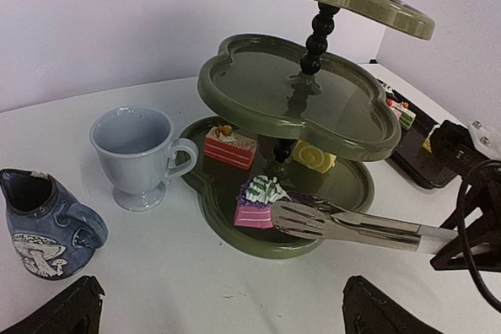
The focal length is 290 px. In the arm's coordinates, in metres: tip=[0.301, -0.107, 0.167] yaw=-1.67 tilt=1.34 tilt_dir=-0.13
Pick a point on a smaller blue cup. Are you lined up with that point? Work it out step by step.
Smaller blue cup: at (42, 223)
Going straight down, the gripper lands: below the picture
Offset right in the picture ~ -0.144 m
Offset up in the picture ~ 0.082 m
Picture right, in the arm's axes = (cos(yaw), sin(yaw)) = (cos(-1.67), sin(-1.67)) = (-0.099, -0.995)
Picture up, in the arm's axes = (-sin(yaw), cos(yaw)) = (0.995, -0.099)
Move = offset right * picture right + offset up * picture up = -0.144 * (-0.099, -0.995) + 0.082 * (0.995, -0.099) = (0.096, 0.135) m
New position = tip + move = (0.301, -0.107) + (0.096, 0.135) = (0.397, 0.028) m
Length of the move = sqrt(0.096**2 + 0.135**2) = 0.166 m
Lined up (within 0.02 m)? 0.166 >= 0.02, so no
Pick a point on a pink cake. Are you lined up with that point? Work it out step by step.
Pink cake: at (257, 202)
Going straight down, the gripper lands: below the picture
Offset right in the picture ~ 0.045 m
Offset up in the picture ~ 0.138 m
Picture right, in the arm's axes = (cos(yaw), sin(yaw)) = (cos(-1.67), sin(-1.67)) = (-0.099, -0.995)
Picture up, in the arm's axes = (-sin(yaw), cos(yaw)) = (0.995, -0.099)
Move = offset right * picture right + offset up * picture up = 0.045 * (-0.099, -0.995) + 0.138 * (0.995, -0.099) = (0.133, -0.058) m
New position = tip + move = (0.301, -0.107) + (0.133, -0.058) = (0.434, -0.165) m
Length of the move = sqrt(0.133**2 + (-0.058)**2) = 0.145 m
Lined up (within 0.02 m)? 0.145 >= 0.02, so no
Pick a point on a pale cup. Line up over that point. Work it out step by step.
Pale cup: at (140, 156)
Going straight down, the gripper lands: below the picture
Offset right in the picture ~ -0.068 m
Offset up in the picture ~ 0.155 m
Picture right, in the arm's axes = (cos(yaw), sin(yaw)) = (cos(-1.67), sin(-1.67)) = (-0.099, -0.995)
Picture up, in the arm's axes = (-sin(yaw), cos(yaw)) = (0.995, -0.099)
Move = offset right * picture right + offset up * picture up = -0.068 * (-0.099, -0.995) + 0.155 * (0.995, -0.099) = (0.161, 0.052) m
New position = tip + move = (0.301, -0.107) + (0.161, 0.052) = (0.462, -0.055) m
Length of the move = sqrt(0.161**2 + 0.052**2) = 0.169 m
Lined up before the move (within 0.02 m)? 0.169 >= 0.02, so no
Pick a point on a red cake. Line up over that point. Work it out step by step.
Red cake: at (230, 148)
Going straight down, the gripper lands: below the picture
Offset right in the picture ~ 0.023 m
Offset up in the picture ~ 0.251 m
Picture right, in the arm's axes = (cos(yaw), sin(yaw)) = (cos(-1.67), sin(-1.67)) = (-0.099, -0.995)
Picture up, in the arm's axes = (-sin(yaw), cos(yaw)) = (0.995, -0.099)
Move = offset right * picture right + offset up * picture up = 0.023 * (-0.099, -0.995) + 0.251 * (0.995, -0.099) = (0.247, -0.048) m
New position = tip + move = (0.301, -0.107) + (0.247, -0.048) = (0.548, -0.155) m
Length of the move = sqrt(0.247**2 + (-0.048)**2) = 0.252 m
Lined up before the move (within 0.02 m)? 0.252 >= 0.02, so no
